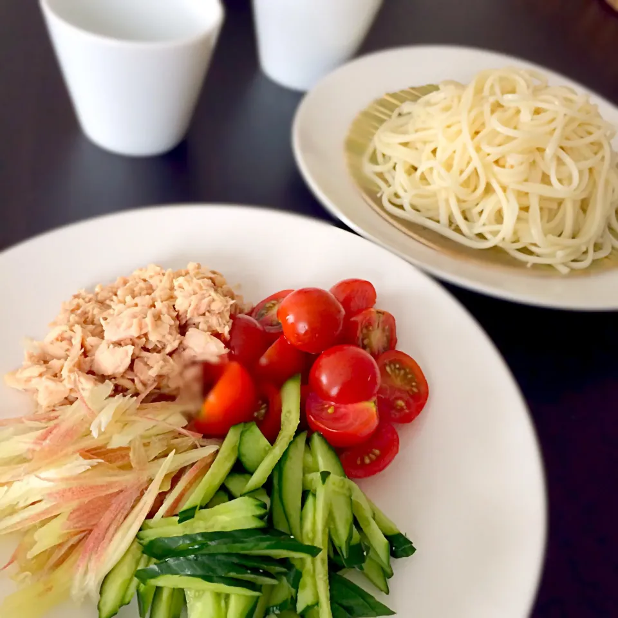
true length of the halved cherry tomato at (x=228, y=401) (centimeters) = 3
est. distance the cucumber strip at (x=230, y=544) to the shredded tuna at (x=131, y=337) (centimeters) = 8
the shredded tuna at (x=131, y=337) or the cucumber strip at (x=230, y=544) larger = shredded tuna
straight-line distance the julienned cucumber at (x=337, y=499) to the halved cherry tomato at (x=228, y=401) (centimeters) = 5
